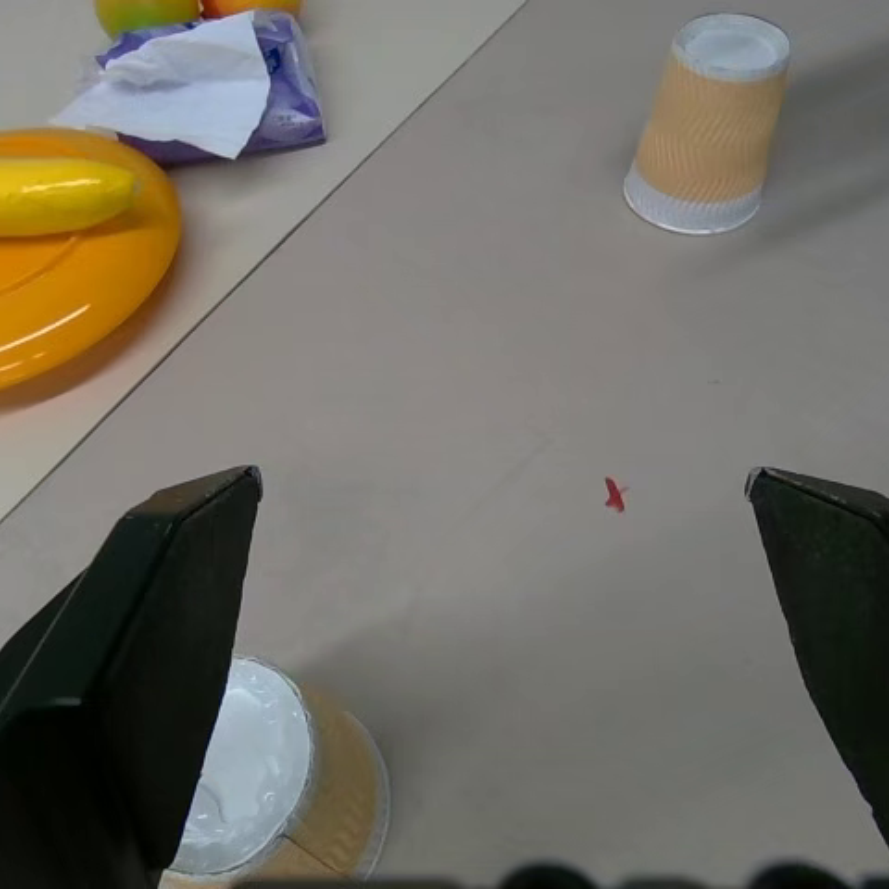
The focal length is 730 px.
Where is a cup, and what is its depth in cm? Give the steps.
Location: (697, 175)
Endpoints: (653, 103), (769, 143)
Size in pixels = √((769 − 653)² + (143 − 103)²) = 123 px
Actual size ≈ 5.9 cm
Depth = focal length × actual size ÷ size in pixels = 730 × 5.9 ÷ 123 = 35.0 cm
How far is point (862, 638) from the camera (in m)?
0.077
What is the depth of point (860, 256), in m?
0.364
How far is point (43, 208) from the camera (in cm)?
32.0
